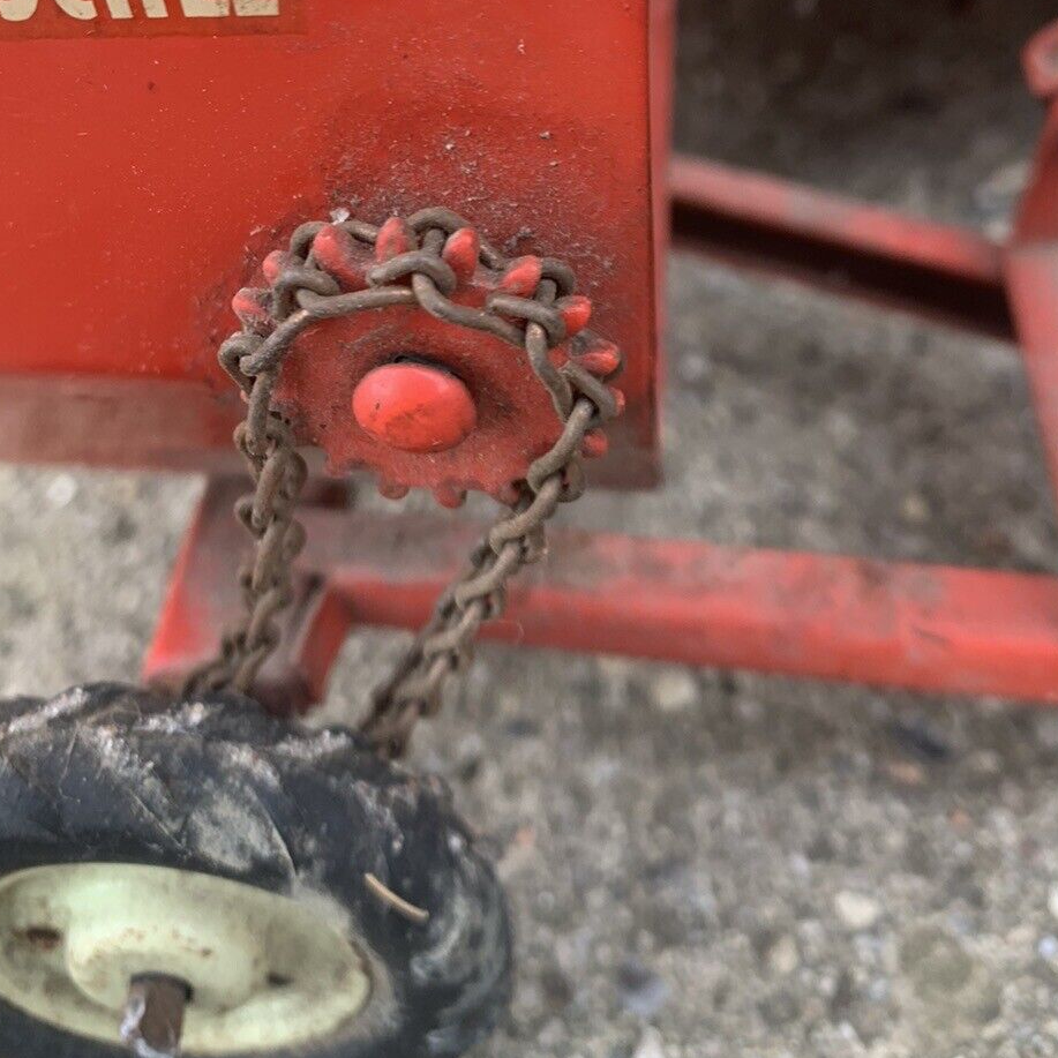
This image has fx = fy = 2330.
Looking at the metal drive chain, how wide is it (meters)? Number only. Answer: 0.027
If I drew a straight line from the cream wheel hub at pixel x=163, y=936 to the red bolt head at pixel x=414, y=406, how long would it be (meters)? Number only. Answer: 0.054
